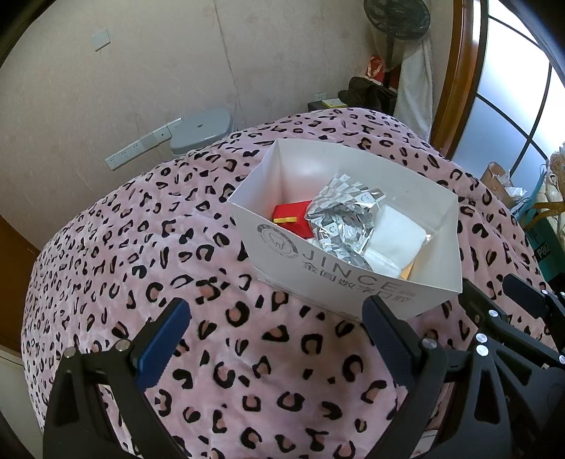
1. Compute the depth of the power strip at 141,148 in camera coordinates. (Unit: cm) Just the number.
95.6
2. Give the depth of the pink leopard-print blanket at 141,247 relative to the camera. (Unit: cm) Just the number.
36.4
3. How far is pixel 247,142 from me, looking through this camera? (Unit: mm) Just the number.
497
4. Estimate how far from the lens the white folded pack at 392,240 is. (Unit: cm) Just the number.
18.4
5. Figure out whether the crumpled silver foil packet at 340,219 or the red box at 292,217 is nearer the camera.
crumpled silver foil packet
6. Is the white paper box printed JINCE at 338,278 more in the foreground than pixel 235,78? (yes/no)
yes
